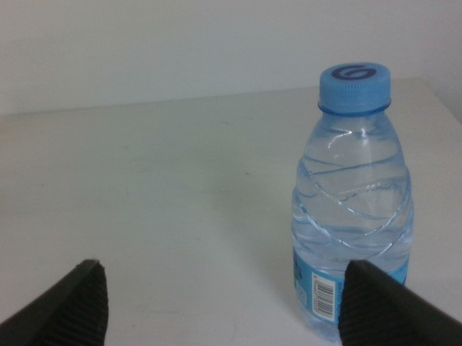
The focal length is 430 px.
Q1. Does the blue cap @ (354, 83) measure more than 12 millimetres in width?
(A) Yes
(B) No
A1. (A) Yes

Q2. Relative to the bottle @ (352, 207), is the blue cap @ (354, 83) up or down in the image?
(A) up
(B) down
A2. (A) up

